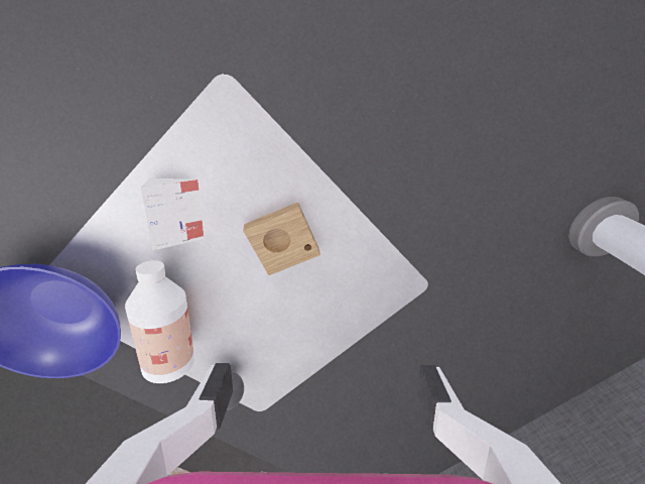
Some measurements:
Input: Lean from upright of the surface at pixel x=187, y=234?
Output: 60°
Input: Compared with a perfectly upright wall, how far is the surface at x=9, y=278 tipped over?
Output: 47°
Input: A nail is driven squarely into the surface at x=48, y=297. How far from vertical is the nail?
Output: 0°
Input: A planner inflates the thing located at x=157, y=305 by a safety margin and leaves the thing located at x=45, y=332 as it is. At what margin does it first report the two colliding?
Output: 1.1 cm
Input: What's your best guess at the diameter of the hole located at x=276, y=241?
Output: 3.4 cm
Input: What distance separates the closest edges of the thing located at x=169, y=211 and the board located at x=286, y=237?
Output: 5.0 cm
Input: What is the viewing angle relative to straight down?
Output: 30°
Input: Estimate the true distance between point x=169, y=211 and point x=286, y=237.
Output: 14.0 cm
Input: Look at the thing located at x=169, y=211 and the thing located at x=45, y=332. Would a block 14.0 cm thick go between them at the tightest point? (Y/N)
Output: N
